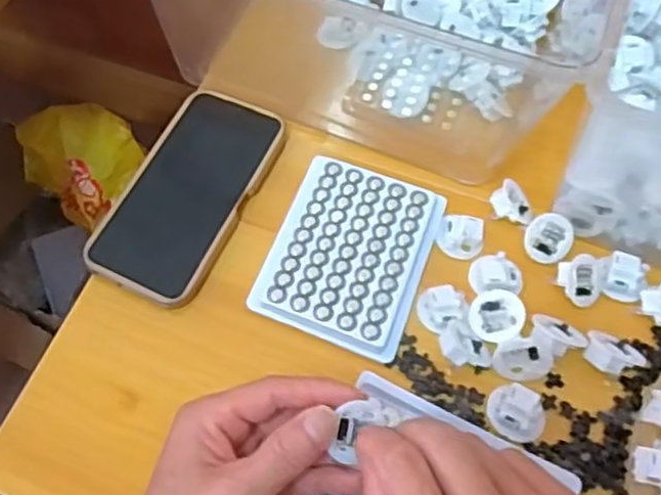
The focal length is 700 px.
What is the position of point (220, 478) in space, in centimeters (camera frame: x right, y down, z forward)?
(-5.4, 10.6, 33.0)

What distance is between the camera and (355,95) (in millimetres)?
508

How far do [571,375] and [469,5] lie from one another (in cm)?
28.3

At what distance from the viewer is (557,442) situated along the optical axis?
0.429 metres

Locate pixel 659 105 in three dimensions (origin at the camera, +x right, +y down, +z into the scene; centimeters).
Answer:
(21.0, -9.6, 49.0)

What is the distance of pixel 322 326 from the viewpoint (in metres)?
0.437

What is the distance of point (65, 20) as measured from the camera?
3.156 feet

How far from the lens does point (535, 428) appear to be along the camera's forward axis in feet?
1.399

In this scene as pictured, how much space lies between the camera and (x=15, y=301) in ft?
2.833

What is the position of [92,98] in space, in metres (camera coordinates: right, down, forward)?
(-0.392, -0.245, 1.079)

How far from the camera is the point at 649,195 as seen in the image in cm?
43.7

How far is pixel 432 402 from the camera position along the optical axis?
430 millimetres

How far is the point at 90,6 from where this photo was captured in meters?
0.950
